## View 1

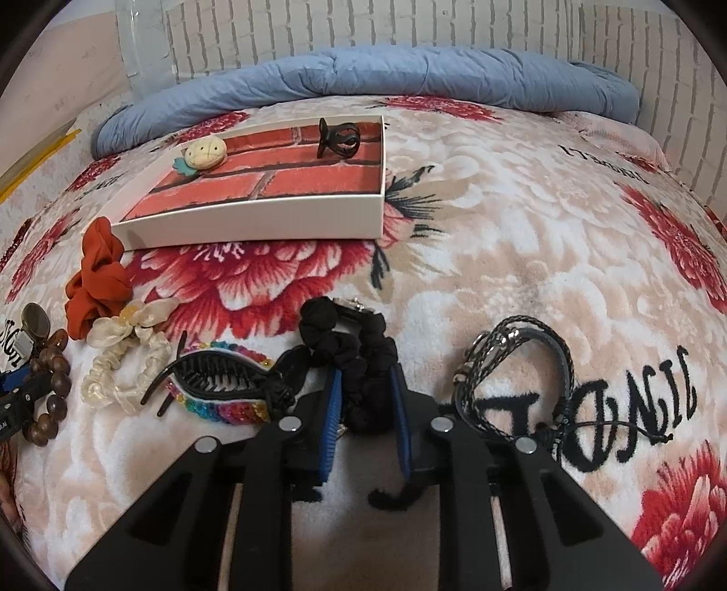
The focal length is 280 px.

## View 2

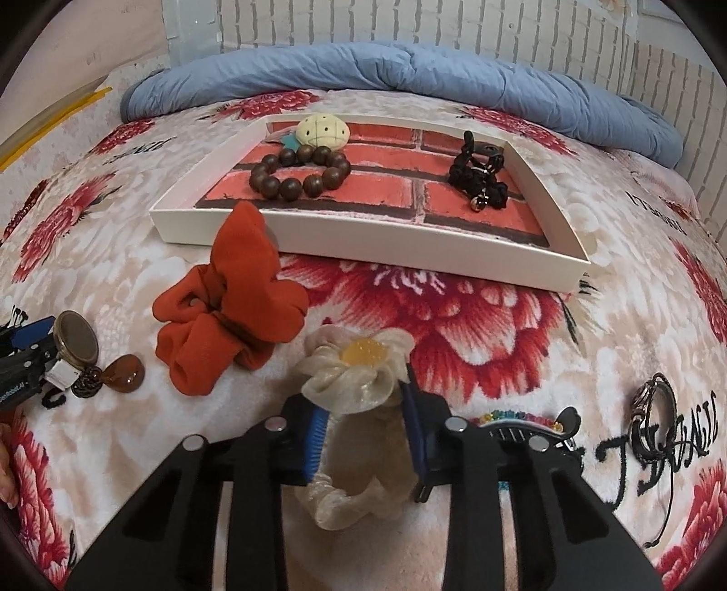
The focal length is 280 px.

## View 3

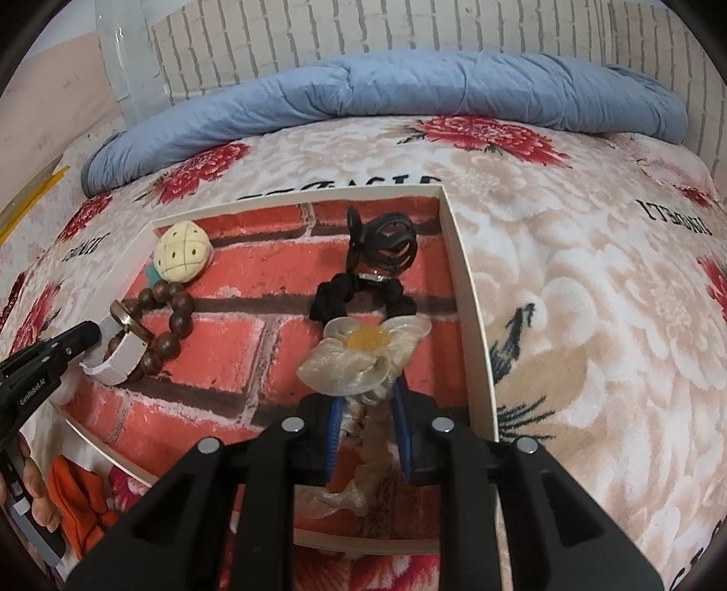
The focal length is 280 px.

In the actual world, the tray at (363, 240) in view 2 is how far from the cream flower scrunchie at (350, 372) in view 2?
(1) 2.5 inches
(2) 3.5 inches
2

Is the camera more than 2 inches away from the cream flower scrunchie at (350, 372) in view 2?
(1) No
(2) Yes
2

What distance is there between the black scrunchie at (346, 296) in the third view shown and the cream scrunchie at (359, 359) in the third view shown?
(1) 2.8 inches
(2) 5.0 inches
1

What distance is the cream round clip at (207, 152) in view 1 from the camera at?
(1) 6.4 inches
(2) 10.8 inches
2

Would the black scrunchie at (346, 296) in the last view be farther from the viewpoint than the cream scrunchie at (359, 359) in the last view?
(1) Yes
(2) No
1

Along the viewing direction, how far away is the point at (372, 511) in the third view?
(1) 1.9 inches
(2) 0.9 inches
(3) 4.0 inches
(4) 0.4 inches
3

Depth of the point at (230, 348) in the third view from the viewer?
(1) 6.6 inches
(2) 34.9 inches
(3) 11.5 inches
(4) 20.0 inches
1

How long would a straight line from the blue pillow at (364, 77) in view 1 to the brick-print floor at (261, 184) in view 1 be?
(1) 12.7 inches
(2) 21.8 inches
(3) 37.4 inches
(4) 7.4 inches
2

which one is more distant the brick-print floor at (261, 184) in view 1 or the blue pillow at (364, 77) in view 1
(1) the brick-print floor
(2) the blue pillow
2

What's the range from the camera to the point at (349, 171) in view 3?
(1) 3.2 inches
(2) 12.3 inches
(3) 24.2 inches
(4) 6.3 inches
2

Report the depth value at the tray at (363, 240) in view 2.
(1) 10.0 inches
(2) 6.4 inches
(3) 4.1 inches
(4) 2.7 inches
2

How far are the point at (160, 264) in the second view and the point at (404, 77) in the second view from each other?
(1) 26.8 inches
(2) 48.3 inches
1

